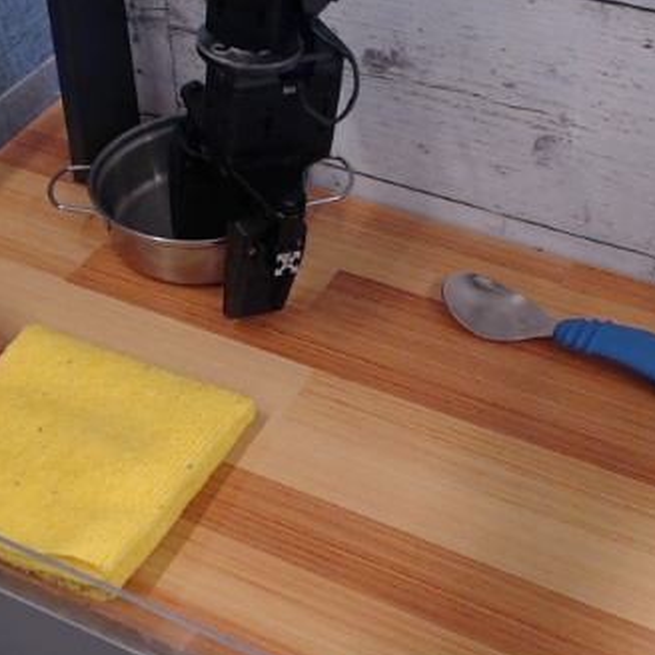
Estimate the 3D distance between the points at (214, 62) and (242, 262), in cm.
7.6
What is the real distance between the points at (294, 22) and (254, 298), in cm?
11.2
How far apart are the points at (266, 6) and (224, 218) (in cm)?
12.9
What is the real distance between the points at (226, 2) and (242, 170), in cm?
6.4
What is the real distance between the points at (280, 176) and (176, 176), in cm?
6.6
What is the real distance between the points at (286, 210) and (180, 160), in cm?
8.1
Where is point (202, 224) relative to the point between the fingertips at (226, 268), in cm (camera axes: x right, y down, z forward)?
-1.2, -2.1, 1.3
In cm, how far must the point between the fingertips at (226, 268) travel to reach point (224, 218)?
3.0
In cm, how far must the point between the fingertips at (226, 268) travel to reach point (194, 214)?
3.0
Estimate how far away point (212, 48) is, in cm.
44.4
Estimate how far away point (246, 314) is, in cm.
50.4
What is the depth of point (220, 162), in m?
0.48
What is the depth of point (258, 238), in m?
0.47
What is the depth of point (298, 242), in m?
0.48
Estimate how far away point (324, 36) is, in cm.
46.7
